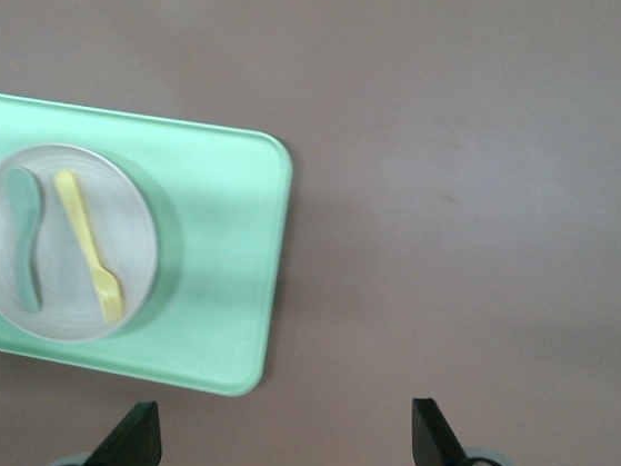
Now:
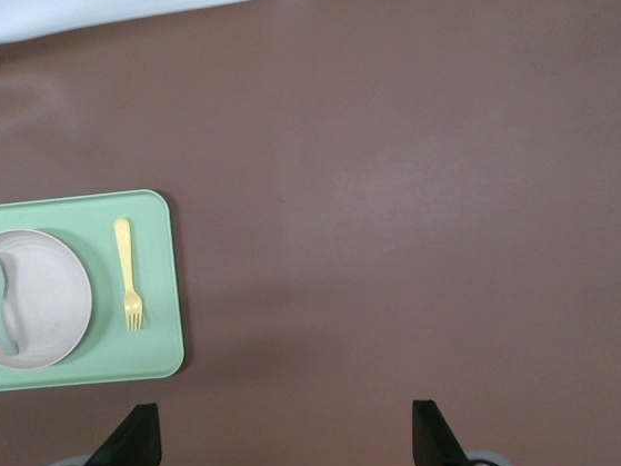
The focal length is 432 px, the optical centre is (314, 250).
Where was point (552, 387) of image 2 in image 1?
out of view
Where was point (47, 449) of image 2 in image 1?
[53, 438]
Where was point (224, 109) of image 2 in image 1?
[408, 43]
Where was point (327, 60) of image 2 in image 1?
[585, 4]
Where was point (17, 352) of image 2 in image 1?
[39, 309]
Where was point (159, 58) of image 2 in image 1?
out of view
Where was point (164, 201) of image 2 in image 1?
[287, 158]
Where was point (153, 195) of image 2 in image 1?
[273, 144]
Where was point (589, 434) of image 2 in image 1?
out of view
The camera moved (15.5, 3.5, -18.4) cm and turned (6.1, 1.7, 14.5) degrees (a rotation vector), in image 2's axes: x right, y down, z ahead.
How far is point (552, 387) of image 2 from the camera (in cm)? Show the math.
In image 1: out of view, so can't triangulate
Depth by eye ~ 59.4 cm
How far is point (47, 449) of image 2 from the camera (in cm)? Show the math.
In image 1: (53, 438)
Lens distortion: small
Corrected for the turn = (53, 438) rotated by (-6.1, -1.7, -14.5) degrees = (84, 567)
Shift in y = 567 - 449 = 118 px
Pixels from centre = 567 - 250 = 317 px
Depth = (focal length * move down - pixels from centre * move ahead) / shift = (432 * 3.5 - 317 * (-18.4)) / 118 = (1512 - (-5832.8)) / 118 = 7344.8 / 118 = 62.2 cm
